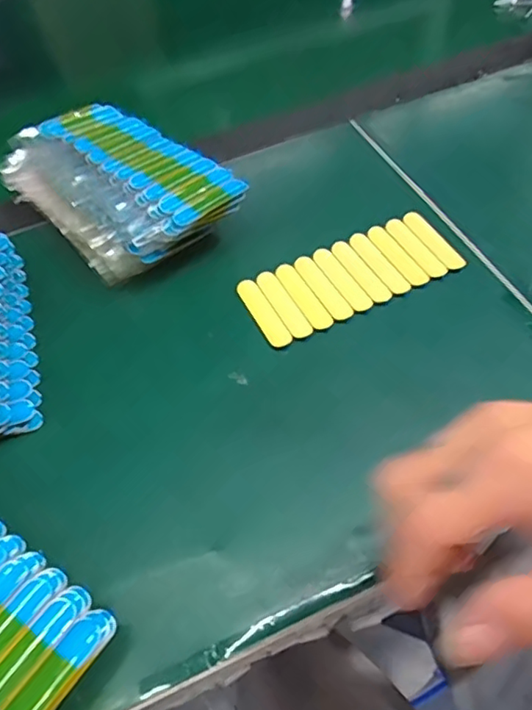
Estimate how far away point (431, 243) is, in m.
0.416
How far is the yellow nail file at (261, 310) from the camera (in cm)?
39.4
